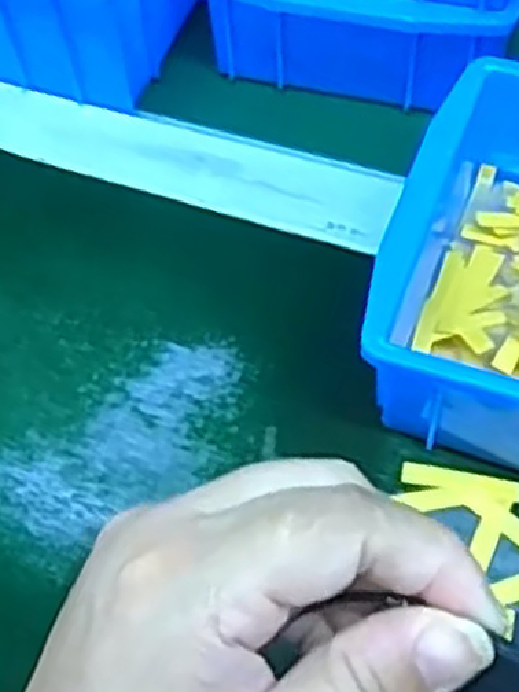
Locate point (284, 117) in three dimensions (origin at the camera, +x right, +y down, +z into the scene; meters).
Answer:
(0.011, -0.104, 0.458)

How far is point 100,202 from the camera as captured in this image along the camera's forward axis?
1.386ft

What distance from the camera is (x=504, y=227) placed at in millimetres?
383

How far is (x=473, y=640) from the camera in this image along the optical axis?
19.8 centimetres

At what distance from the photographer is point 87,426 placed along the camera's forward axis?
37.4 centimetres

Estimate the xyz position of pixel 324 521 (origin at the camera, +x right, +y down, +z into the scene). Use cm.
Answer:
(1.2, 3.2, 19.3)

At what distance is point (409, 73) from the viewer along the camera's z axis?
1.402 feet

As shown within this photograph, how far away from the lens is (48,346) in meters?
0.393

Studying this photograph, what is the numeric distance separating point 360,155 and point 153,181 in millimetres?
93

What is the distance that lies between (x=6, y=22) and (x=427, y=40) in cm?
17.8

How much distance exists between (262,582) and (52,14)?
30.2 centimetres

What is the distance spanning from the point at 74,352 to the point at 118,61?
5.11 inches

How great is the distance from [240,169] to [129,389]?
0.115 metres

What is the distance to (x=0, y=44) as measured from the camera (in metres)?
0.441

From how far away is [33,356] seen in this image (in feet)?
1.281

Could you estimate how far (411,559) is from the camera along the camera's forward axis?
199 mm

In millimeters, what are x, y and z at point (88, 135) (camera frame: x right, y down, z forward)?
(-76, -94, 447)
